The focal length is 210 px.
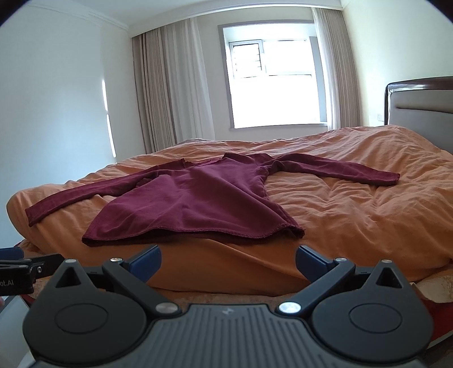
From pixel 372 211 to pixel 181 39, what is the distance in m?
3.233

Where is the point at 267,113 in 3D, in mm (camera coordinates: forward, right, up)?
(3186, 620, 1322)

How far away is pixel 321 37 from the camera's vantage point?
2.066m

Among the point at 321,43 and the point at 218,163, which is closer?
the point at 218,163

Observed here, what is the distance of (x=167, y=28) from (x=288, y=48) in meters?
1.999

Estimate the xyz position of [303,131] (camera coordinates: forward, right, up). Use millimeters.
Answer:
(2785, 1073, 907)

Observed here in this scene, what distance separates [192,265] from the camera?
0.273m

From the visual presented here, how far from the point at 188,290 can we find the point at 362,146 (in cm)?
71.7

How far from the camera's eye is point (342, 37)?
1.982 metres

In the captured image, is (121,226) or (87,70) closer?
(121,226)

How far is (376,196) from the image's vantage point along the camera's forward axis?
14.20 inches

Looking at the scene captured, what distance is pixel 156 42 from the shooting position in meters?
2.393

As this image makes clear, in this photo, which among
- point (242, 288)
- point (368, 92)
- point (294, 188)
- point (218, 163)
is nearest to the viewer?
point (242, 288)

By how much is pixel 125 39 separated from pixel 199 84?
1.431 meters

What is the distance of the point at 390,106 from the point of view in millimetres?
1341

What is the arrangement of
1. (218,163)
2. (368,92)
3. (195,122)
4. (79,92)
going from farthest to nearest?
1. (195,122)
2. (368,92)
3. (79,92)
4. (218,163)

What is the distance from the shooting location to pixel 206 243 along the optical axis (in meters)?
0.280

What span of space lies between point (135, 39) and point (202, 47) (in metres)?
1.109

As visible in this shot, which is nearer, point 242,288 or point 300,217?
point 242,288

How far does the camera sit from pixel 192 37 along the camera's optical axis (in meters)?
2.336

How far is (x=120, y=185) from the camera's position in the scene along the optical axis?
1.803 ft

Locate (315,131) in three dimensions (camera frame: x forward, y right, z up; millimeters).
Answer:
(2756, 1252, 913)

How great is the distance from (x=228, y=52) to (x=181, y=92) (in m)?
0.950
